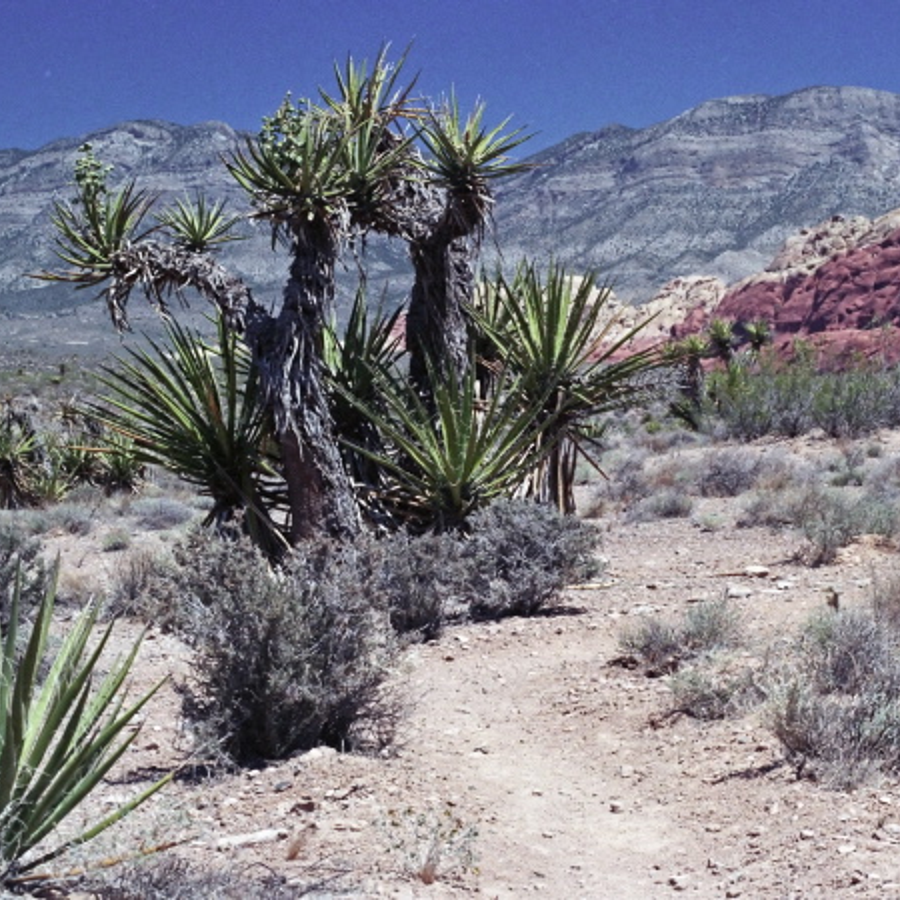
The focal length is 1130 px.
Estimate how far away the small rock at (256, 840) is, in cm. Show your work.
Edges: (214, 845), (288, 832)
True span ≈ 29.4 cm
Apparent span = √((288 − 214)² + (845 − 832)²) = 75 px
Depth = focal length × true span ÷ apparent span = 1130 × 29.4 ÷ 75 = 443.0 cm
